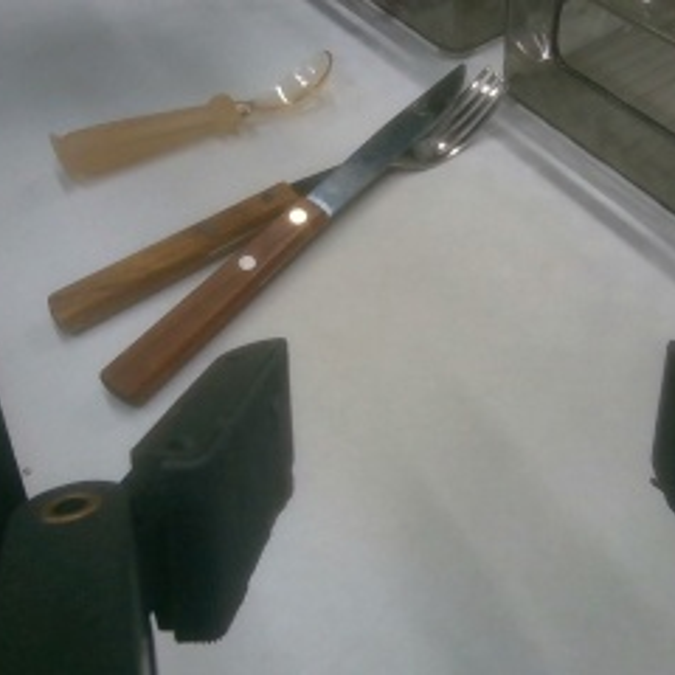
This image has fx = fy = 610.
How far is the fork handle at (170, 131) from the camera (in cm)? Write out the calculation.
True span ≈ 7.7 cm
Edge pixels: (59, 159), (236, 115)
Span in pixels = √((236 - 59)² + (159 - 115)²) = 182 px
Distance = focal length × true span / span in pixels = 610 × 7.7 / 182 = 25.8 cm
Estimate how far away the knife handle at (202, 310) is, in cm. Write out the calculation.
True span ≈ 9.7 cm
Edge pixels: (115, 394), (314, 204)
Span in pixels = √((314 - 115)² + (394 - 204)²) = 275 px
Distance = focal length × true span / span in pixels = 610 × 9.7 / 275 = 21.5 cm
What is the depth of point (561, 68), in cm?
24.4
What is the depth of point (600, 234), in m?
0.23
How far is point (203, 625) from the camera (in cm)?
7.1
